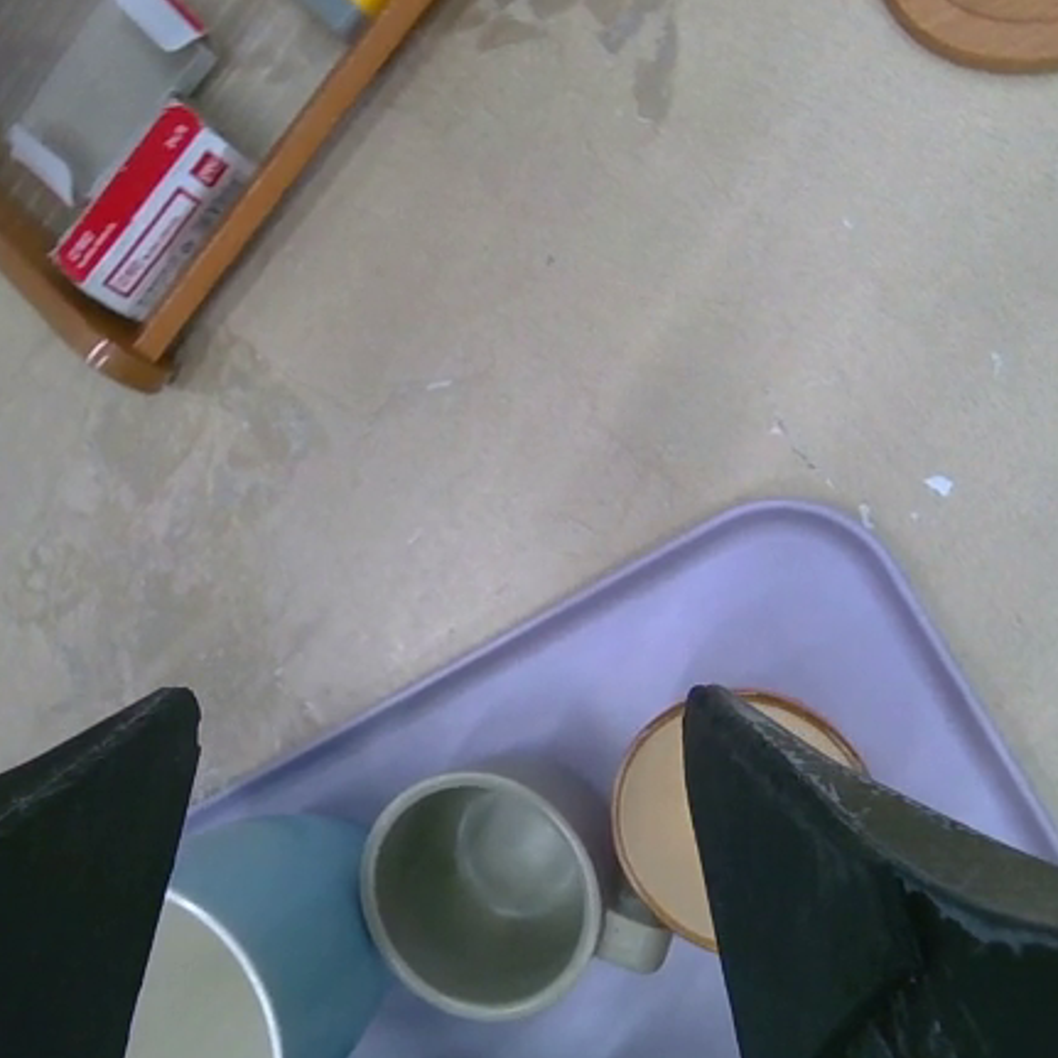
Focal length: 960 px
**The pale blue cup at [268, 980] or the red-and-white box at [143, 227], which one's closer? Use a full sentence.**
Comparing the red-and-white box at [143, 227] and the pale blue cup at [268, 980], the smaller distance from the camera belongs to the pale blue cup.

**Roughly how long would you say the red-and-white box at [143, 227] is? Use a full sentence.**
The real-world length of the red-and-white box at [143, 227] comes to approximately 6.8 cm.

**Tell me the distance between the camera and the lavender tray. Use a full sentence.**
The image puts the lavender tray at a depth of 28.1 cm.

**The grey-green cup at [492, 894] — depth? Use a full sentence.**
The grey-green cup at [492, 894] appears at a camera distance of 29.9 cm.

